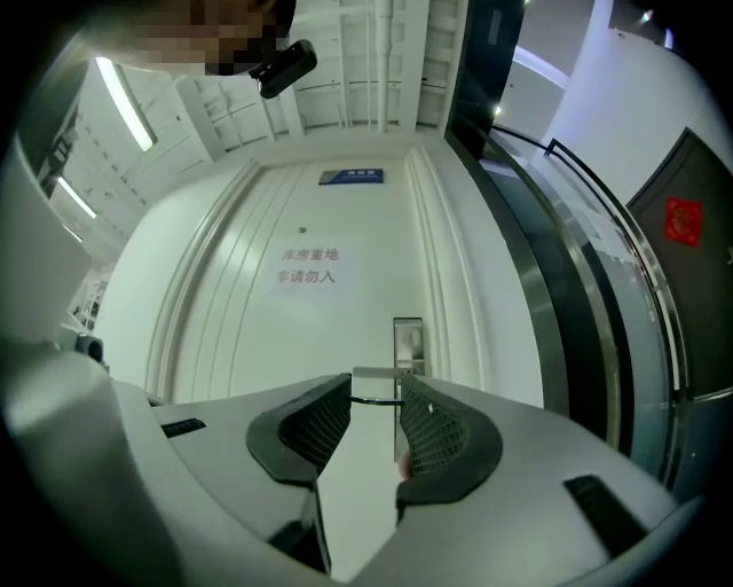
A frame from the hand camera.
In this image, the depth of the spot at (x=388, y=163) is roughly 28.4 in.
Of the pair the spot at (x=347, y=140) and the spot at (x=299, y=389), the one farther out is the spot at (x=347, y=140).
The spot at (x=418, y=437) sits 2.9 in from the camera.
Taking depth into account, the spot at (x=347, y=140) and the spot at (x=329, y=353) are 44.2 in apart.
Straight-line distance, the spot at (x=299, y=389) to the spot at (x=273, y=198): 32.0 in.
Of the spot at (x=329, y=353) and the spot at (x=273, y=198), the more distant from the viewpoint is the spot at (x=273, y=198).
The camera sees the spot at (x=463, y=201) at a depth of 21.8 in.
